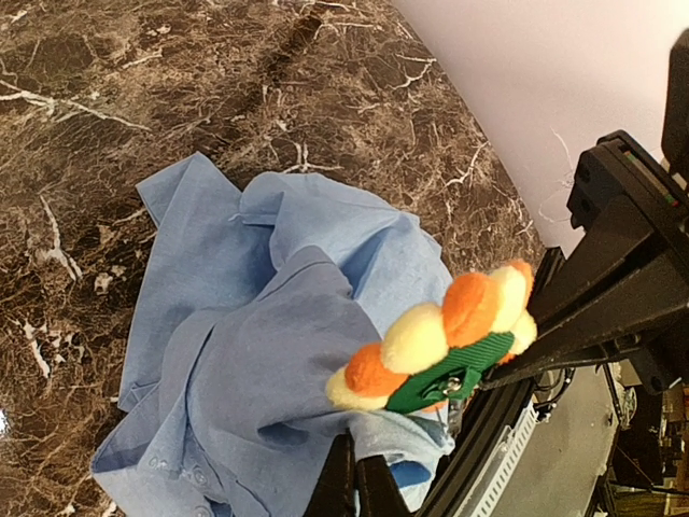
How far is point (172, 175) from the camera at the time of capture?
26.7cm

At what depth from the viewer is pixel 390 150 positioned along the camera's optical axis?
436 millimetres

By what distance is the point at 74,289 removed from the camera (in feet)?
0.697

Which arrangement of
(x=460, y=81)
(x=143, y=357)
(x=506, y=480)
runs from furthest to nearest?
(x=460, y=81) > (x=506, y=480) > (x=143, y=357)

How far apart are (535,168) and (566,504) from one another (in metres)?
0.654

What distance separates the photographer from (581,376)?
614mm

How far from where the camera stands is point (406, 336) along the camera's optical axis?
8.4 cm

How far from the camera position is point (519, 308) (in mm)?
91

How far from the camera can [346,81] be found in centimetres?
42.6

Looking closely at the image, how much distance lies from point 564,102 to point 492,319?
630mm

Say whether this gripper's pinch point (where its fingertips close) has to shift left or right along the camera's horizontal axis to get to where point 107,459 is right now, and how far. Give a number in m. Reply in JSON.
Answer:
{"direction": "left", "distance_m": 0.153}

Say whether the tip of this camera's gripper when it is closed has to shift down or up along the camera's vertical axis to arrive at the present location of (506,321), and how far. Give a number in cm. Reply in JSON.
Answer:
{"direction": "up", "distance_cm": 3.7}

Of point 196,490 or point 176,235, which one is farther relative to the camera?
point 176,235

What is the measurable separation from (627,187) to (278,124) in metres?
0.314

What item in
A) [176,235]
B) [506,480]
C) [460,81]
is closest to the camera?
[176,235]

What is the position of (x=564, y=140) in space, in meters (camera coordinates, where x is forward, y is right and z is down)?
(0.557, 0.403, -0.207)

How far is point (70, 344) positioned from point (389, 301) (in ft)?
0.747

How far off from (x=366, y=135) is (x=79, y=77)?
12.38 inches

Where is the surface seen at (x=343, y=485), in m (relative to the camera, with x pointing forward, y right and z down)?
(0.066, 0.001, 0.047)

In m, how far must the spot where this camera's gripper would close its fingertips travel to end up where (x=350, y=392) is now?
0.017

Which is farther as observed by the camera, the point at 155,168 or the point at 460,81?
the point at 460,81

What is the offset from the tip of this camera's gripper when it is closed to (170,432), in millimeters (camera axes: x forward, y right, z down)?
(75, -93, 40)

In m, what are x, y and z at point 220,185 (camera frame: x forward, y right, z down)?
(0.281, -0.096, -0.056)

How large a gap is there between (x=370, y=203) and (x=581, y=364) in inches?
8.18

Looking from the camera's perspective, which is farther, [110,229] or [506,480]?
[506,480]

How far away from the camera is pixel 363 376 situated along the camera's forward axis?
3.64 inches

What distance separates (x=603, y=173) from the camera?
11.2cm
